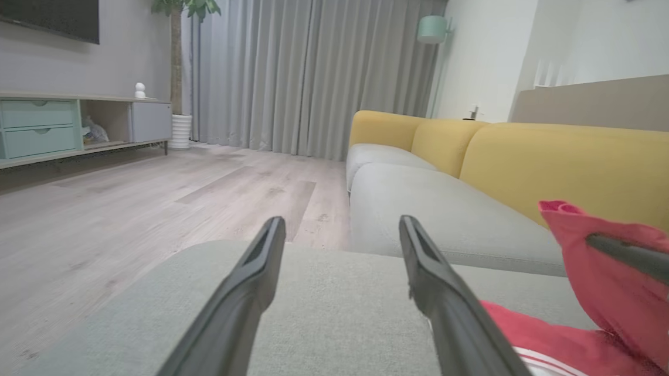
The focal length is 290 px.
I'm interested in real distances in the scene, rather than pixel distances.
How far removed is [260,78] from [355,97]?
1.196 meters

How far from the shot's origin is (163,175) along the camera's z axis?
2125 mm

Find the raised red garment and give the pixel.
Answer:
[604, 286]

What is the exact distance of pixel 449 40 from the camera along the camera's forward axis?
318.2 cm

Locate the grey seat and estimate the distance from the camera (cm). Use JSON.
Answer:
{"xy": [329, 333], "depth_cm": 28.1}

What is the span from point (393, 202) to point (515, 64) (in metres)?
1.566

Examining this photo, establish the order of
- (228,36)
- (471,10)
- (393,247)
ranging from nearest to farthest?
(393,247) → (471,10) → (228,36)

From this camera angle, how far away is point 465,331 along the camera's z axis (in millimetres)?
61

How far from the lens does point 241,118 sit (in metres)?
3.731

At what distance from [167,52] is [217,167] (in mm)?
1545

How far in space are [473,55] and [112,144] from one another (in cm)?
297.5

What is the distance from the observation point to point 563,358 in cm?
24.8

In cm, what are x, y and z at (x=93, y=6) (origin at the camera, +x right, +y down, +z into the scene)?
(-170.9, -129.1, 203.0)

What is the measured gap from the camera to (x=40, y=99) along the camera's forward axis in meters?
1.510

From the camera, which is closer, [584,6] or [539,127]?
[539,127]

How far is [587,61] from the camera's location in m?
1.548

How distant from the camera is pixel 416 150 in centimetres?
264.0

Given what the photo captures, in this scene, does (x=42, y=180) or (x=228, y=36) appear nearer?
(x=42, y=180)

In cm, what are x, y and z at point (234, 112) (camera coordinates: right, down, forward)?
(-127.5, -95.7, 371.5)
